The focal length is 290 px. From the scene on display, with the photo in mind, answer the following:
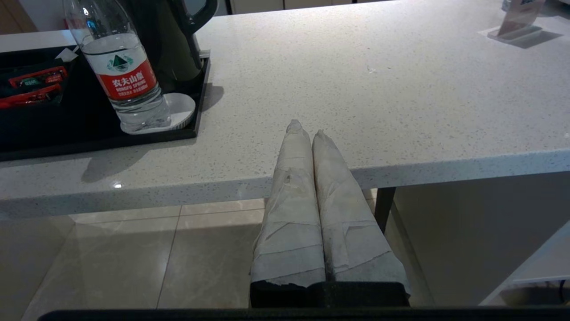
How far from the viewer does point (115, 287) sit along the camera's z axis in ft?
3.64

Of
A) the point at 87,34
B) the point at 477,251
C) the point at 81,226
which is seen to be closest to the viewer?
the point at 87,34

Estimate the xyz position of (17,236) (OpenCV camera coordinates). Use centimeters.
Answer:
(-101.5, 28.9, 108.1)

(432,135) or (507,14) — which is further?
(507,14)

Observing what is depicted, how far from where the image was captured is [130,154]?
36.7 centimetres

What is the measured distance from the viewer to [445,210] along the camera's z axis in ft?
2.82

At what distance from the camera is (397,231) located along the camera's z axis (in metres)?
1.17

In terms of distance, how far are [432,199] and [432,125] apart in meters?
0.63

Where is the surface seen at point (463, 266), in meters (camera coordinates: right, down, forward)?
(0.499, 0.301, 0.808)

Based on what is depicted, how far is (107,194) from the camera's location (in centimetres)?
32.9

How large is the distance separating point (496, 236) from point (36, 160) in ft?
2.87

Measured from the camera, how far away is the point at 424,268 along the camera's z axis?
1047mm

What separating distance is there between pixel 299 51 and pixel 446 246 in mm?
743

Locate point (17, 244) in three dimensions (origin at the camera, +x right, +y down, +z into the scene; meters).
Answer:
(-1.013, 0.318, 1.078)

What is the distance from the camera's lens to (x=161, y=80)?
438 millimetres

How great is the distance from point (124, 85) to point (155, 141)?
3.10 inches

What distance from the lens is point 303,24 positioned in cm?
64.4

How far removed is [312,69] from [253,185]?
262 millimetres

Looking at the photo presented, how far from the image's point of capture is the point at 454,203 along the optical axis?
31.88 inches

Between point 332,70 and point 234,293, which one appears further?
point 234,293

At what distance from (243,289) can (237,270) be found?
0.08 metres

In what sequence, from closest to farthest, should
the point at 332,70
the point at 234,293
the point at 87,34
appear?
the point at 87,34 → the point at 332,70 → the point at 234,293
